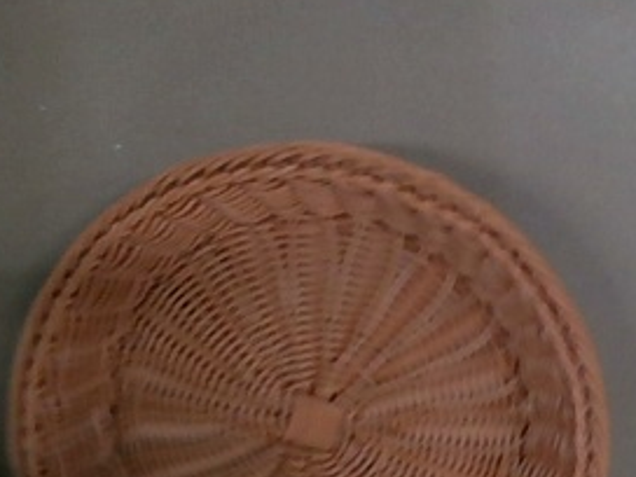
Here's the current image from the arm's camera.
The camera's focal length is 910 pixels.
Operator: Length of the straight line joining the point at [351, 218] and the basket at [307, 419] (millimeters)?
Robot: 110
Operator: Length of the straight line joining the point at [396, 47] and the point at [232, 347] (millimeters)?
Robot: 174
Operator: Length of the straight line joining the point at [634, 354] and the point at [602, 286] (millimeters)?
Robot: 41
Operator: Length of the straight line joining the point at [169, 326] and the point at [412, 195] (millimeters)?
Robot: 151
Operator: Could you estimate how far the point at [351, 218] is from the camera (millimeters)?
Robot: 455
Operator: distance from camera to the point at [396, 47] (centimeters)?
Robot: 46.2
